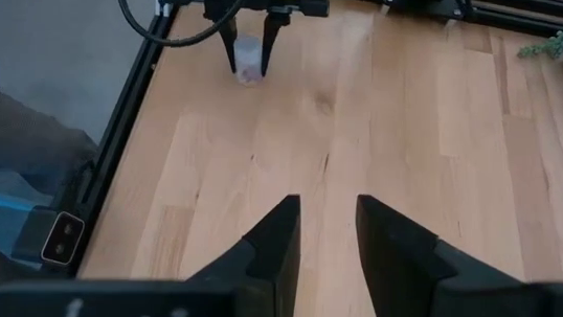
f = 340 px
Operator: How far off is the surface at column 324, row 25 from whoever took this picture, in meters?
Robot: The distance between the lens and the surface at column 324, row 25 is 0.501 metres.
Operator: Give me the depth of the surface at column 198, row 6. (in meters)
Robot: The range from the camera to the surface at column 198, row 6 is 0.498 metres.
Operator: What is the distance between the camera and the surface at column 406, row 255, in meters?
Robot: The photo places the surface at column 406, row 255 at a depth of 0.070 metres.
